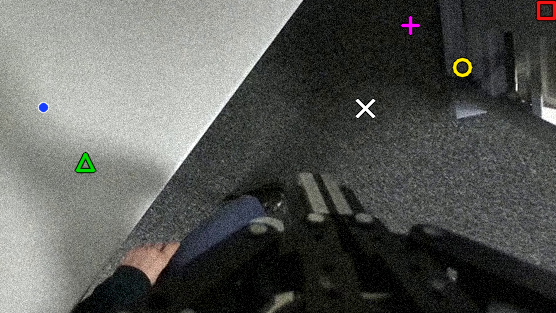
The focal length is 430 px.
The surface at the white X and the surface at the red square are 0.62 m apart.
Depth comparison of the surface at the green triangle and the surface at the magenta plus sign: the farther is the surface at the magenta plus sign.
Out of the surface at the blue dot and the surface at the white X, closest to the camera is the surface at the blue dot.
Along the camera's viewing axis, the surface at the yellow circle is 1.31 m out.
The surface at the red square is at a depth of 0.86 m.
